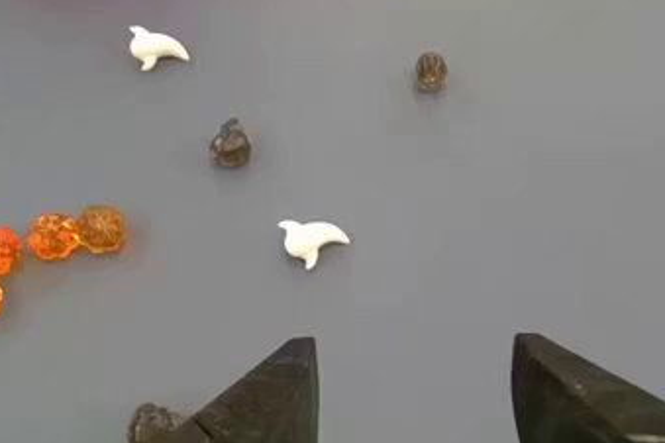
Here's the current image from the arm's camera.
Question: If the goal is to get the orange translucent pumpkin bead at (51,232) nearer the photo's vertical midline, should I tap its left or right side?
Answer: Left

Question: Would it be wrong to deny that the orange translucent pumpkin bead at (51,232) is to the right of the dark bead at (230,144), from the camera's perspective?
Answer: No

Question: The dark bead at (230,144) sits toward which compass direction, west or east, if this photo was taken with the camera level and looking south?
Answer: East

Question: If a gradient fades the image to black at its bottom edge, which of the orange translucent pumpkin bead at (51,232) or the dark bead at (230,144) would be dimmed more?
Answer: The orange translucent pumpkin bead

